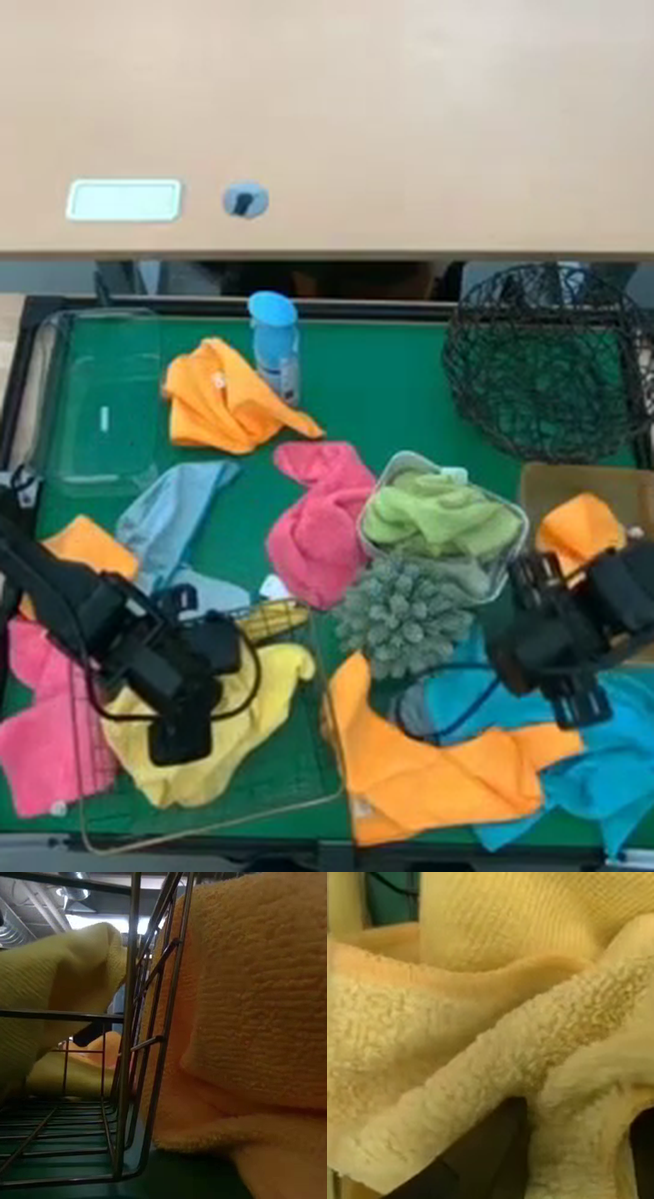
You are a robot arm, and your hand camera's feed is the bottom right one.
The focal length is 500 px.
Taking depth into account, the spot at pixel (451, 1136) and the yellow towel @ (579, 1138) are 0.03 m apart.
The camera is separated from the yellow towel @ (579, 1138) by 0.10 m.
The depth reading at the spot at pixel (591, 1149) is 0.10 m.
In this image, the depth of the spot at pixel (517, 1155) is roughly 0.09 m.
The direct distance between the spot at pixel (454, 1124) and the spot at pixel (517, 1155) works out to 0.02 m.
